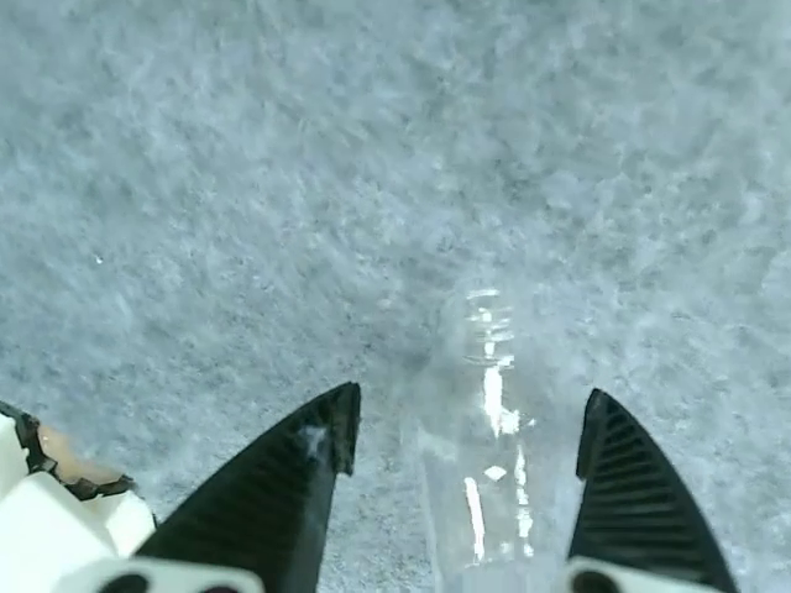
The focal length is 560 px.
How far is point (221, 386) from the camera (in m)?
0.168
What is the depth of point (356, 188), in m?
0.132
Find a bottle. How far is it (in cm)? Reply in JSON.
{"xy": [473, 433], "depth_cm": 16.1}
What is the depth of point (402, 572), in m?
0.195
